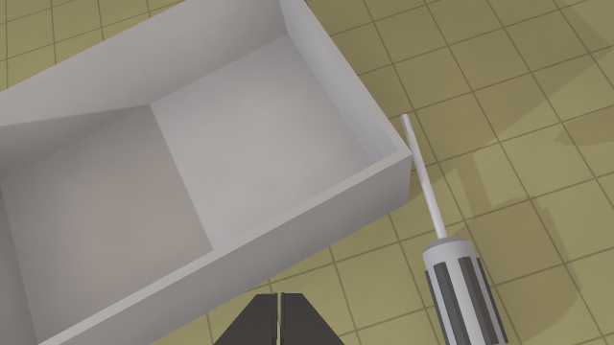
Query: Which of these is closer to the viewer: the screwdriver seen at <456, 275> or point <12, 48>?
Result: The screwdriver seen at <456, 275>.
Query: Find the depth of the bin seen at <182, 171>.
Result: 25 cm.
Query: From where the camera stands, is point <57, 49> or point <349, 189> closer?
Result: Point <349, 189>.
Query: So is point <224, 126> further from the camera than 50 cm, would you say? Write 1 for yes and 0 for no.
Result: 0
